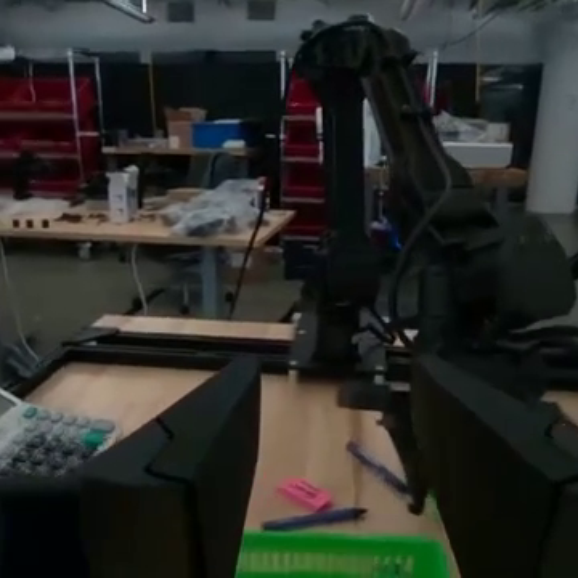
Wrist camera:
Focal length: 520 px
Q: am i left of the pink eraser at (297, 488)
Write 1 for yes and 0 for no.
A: 0
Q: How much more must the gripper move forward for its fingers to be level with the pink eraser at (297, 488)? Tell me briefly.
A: 269 mm forward.
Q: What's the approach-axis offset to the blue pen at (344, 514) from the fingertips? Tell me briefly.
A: 236 mm along the approach axis.
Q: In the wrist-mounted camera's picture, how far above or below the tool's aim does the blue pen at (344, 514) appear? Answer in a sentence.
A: Moving 255 mm down aligns it.
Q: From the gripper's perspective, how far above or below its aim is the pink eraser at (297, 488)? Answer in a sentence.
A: Jog 258 mm down.
